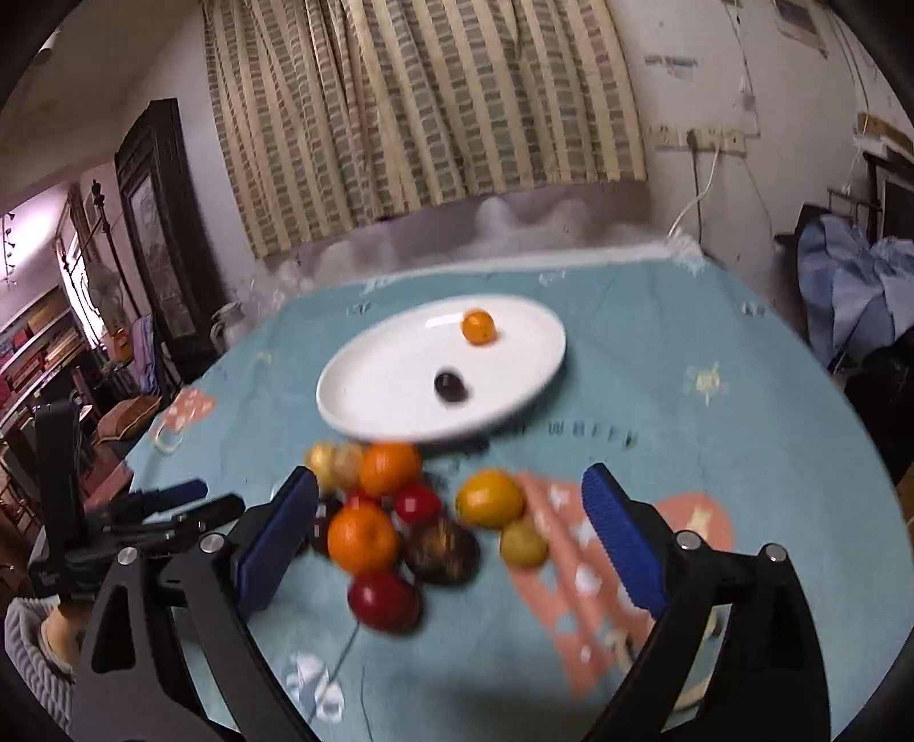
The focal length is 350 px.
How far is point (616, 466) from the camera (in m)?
0.22
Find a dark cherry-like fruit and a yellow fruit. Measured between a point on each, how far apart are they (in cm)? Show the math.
Dark cherry-like fruit: pixel (449, 384), depth ~ 30.7 cm
Yellow fruit: pixel (490, 498), depth ~ 19.7 cm
Offset in the image plane ~ 6.8 cm
Depth offset = 30.7 - 19.7 = 11.0 cm
Straight-line distance = sqrt(offset in the image plane**2 + depth offset**2) = sqrt(6.8**2 + 11.0**2) = 12.9 cm
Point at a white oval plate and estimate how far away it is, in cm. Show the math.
Position in the image: (376, 390)
Opposite edges: (316, 398), (565, 343)
Size in pixels = sqrt((565 - 316)**2 + (398 - 343)**2) = 255 px
Real size ~ 24.9 cm
Distance = focal length * real size / size in pixels = 350 * 24.9 / 255 = 34.2 cm
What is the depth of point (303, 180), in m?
1.07
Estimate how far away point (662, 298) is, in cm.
37.1
